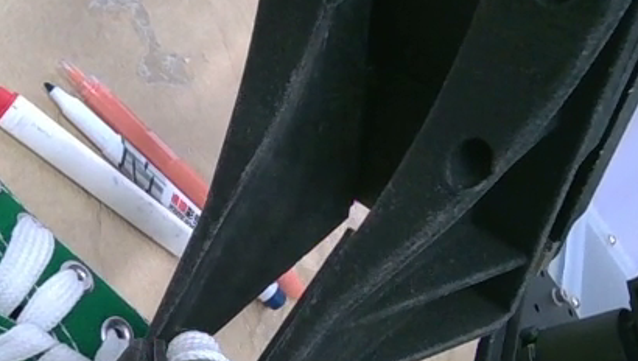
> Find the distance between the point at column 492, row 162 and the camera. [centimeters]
12.6cm
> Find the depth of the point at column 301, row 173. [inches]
6.5in
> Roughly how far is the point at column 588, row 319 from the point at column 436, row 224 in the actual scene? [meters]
0.331m
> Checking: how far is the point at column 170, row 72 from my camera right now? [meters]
0.305m
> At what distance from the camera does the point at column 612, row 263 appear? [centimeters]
67.2cm
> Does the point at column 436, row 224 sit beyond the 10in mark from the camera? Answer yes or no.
no
